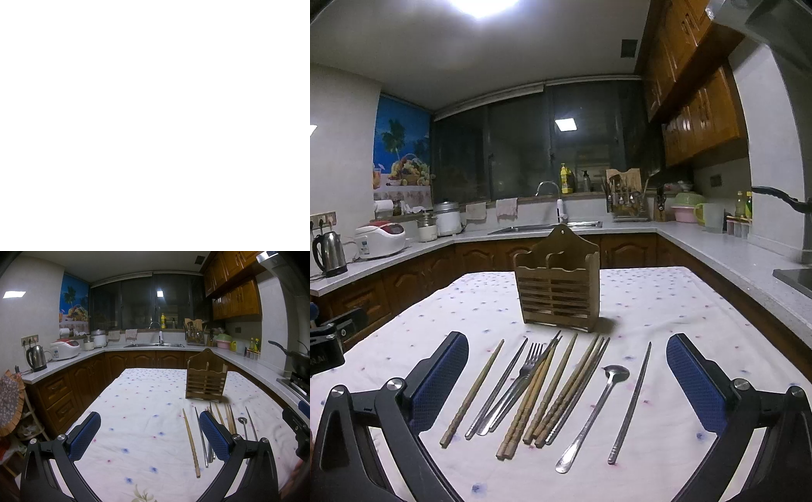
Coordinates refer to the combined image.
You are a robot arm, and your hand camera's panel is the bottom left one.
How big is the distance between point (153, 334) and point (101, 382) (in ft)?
3.685

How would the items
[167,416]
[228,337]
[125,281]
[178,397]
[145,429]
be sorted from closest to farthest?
[145,429] → [167,416] → [178,397] → [228,337] → [125,281]

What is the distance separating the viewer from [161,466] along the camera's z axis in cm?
18.4

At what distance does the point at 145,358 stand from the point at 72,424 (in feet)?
3.762

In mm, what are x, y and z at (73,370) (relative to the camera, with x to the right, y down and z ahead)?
(-724, -66, 974)

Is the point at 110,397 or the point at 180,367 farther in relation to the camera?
the point at 180,367

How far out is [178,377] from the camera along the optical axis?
0.630 meters

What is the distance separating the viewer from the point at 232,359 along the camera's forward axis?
0.851 m

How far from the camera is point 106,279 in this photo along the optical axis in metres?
1.684

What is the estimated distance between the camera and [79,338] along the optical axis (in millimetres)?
1611

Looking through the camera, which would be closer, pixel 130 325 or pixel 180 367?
pixel 180 367

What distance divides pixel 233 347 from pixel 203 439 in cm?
128.7

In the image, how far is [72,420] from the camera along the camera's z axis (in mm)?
932

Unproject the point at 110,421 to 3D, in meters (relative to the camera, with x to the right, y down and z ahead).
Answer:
(-0.111, 0.124, 0.315)

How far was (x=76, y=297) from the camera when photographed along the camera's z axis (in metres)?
1.482

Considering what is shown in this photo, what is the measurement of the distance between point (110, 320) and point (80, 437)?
7.896 ft

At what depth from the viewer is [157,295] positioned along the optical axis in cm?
178.7
